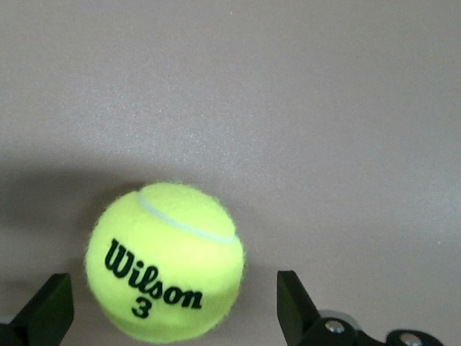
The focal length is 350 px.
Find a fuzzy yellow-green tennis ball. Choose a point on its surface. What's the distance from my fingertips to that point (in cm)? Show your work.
Where the fingertips would meet: at (175, 290), depth ≈ 16.4 cm
Fuzzy yellow-green tennis ball: at (165, 256), depth ≈ 12.6 cm
Forward = object depth - fingertip depth = 12.6 - 16.4 = -3.8 cm
Right of the fingertips ≈ -0.1 cm
Down from the fingertips ≈ -2.6 cm
Distance = sqrt(forward^2 + right^2 + down^2) = sqrt((-3.8)^2 + (-0.1)^2 + (-2.6)^2) = 4.6 cm
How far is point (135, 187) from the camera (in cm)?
18.5
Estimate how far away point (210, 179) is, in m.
0.192
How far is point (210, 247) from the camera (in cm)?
13.4
